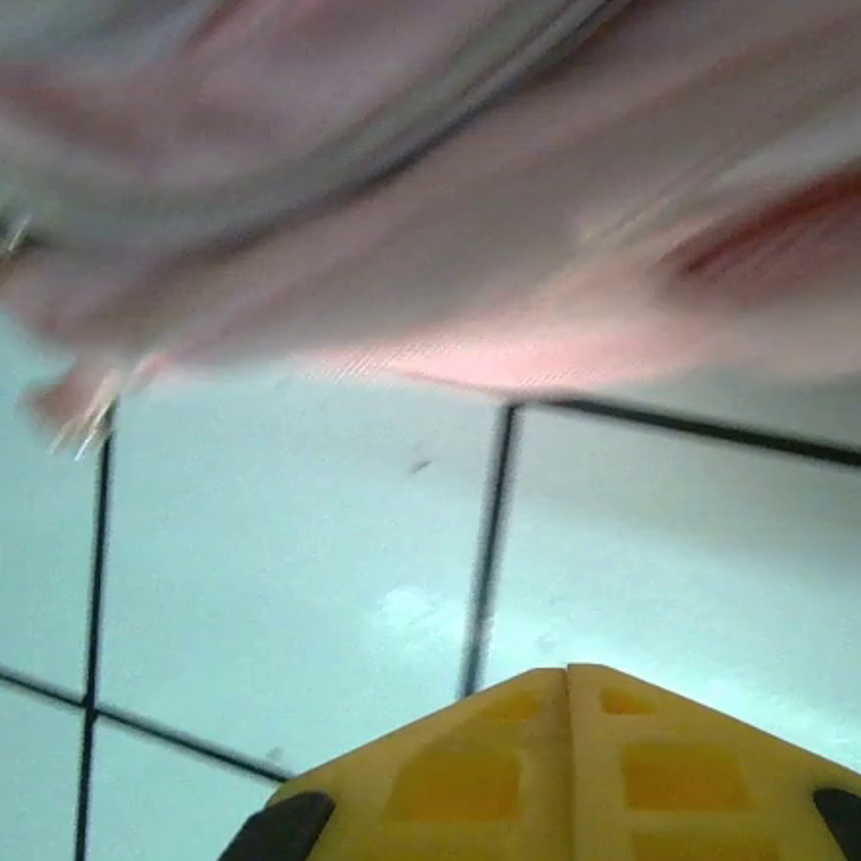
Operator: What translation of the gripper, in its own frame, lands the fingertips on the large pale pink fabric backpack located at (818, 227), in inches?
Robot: right by 1.7, up by 1.7, forward by 2.4
